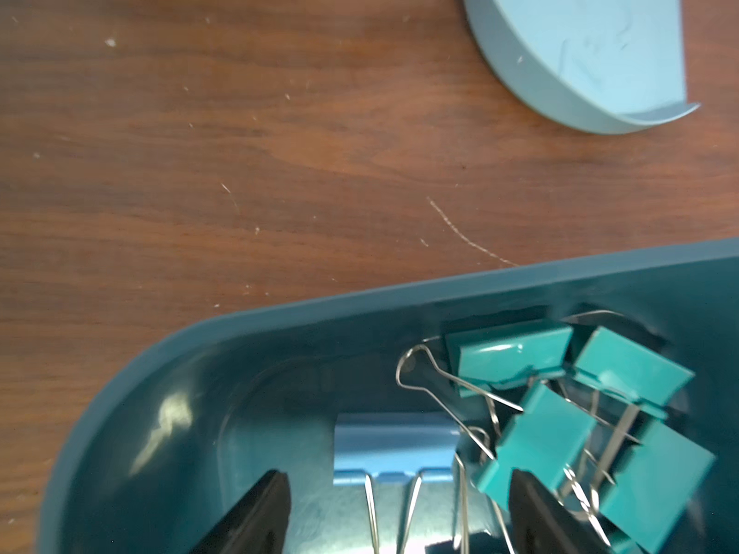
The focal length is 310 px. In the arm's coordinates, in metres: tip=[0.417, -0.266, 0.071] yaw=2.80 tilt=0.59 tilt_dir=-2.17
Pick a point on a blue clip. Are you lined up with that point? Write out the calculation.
Blue clip: pixel (392, 451)
Where the gripper would land: (381, 433)
Error right in the image ≈ 0.005 m
Error up in the image ≈ -0.007 m
Image right, in the arm's axes = (cos(yaw), sin(yaw)) = (cos(2.80), sin(2.80)) = (-0.942, 0.335)
Image up, in the arm's axes = (-sin(yaw), cos(yaw)) = (-0.335, -0.942)
Move = error right × image right + error up × image up = 0.005 × (-0.942, 0.335) + (-0.007) × (-0.335, -0.942) = (-0.002, 0.008) m
Goal = tip + move = (0.417, -0.266) + (-0.002, 0.008) = (0.415, -0.258) m
Length of the move = √((-0.002)² + 0.008²) = 0.008 m
Lined up (within 0.02 m)? 0.008 < 0.02, so yes
